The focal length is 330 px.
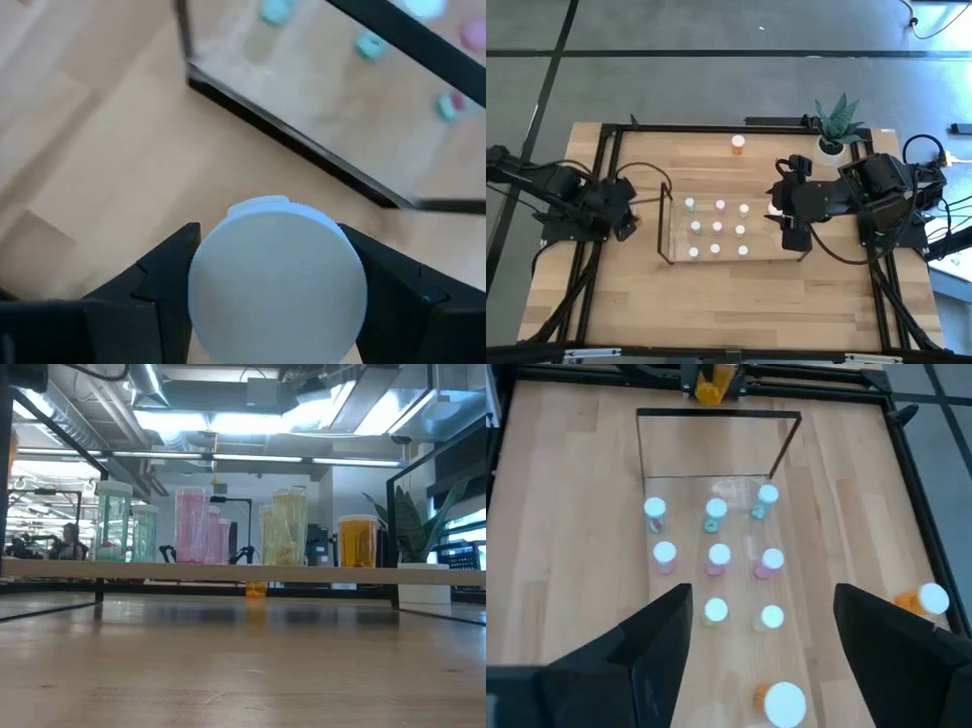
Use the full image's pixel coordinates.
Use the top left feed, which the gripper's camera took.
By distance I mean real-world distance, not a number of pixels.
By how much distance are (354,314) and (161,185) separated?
0.209 m

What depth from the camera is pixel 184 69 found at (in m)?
0.273

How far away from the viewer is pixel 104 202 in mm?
258

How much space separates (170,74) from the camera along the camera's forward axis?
0.890 ft

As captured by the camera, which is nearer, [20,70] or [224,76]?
[224,76]

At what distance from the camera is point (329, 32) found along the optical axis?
0.244 m

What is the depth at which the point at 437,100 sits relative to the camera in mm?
251

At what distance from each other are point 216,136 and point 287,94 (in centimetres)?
7.0

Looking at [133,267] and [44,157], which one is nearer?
[133,267]

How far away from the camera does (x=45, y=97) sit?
10.11 inches

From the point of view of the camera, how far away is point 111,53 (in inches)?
10.46

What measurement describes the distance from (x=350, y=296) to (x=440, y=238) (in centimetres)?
26.2

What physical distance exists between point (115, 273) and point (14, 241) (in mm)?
81

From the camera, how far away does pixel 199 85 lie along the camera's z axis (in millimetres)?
256

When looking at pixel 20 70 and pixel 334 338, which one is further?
pixel 20 70

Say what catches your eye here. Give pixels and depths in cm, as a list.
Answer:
- white cap [276,278]: 8.1 cm

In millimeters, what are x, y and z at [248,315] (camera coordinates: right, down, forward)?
(1, 34, 82)

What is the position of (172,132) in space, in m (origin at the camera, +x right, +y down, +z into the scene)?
(-0.058, -0.040, 0.269)
